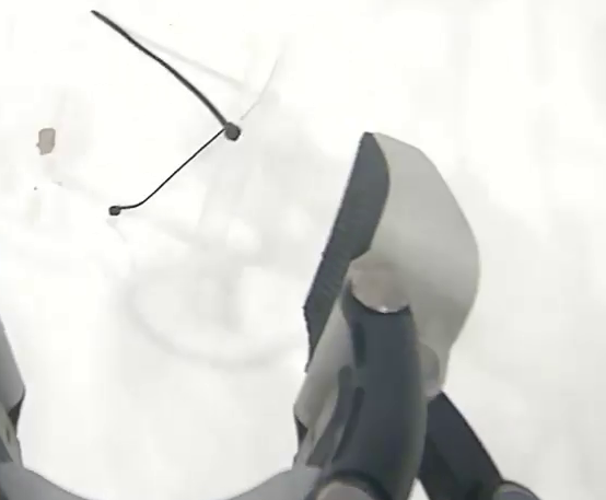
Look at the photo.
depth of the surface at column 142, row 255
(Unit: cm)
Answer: ~23.0 cm
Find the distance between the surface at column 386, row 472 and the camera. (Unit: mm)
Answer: ~73 mm
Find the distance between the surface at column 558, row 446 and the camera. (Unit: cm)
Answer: ~22.4 cm
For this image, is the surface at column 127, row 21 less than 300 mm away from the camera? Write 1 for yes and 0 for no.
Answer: 1
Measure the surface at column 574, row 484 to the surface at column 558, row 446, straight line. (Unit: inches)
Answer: ~0.6 in
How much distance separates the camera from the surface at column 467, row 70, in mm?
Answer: ~182 mm
